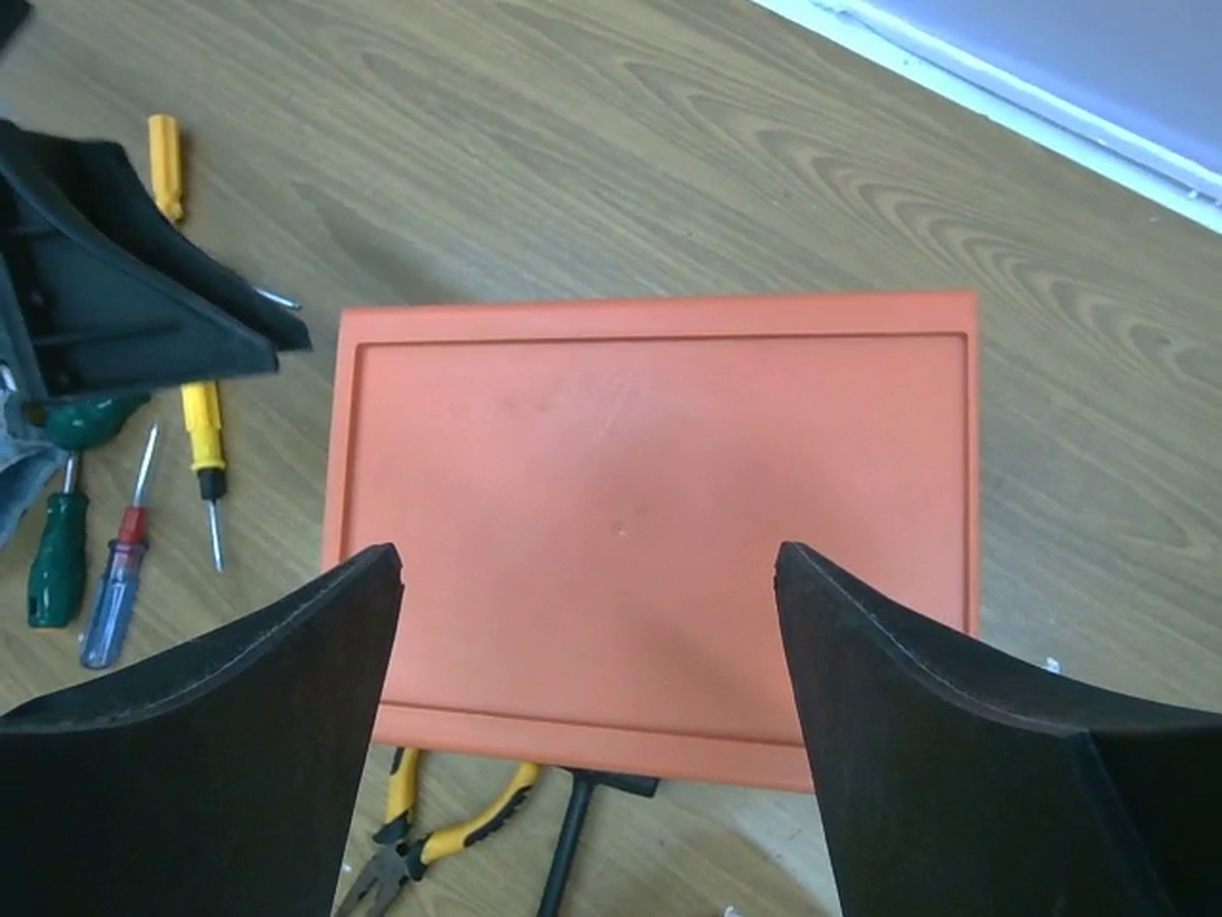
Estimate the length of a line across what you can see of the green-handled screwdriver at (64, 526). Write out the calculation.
True span ≈ 11.2 cm
Edges: (50, 627), (75, 453)
Span in the image = sqrt((75 - 50)^2 + (627 - 453)^2) = 176 px
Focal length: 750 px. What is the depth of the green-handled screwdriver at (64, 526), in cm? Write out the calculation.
Depth = focal length * true span / span in the image = 750 * 11.2 / 176 = 47.7 cm
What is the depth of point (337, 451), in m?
0.29
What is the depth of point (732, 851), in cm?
37.6
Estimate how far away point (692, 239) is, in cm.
41.5
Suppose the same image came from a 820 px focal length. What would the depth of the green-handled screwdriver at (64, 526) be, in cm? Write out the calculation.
Depth = focal length * true span / span in the image = 820 * 11.2 / 176 = 52.2 cm
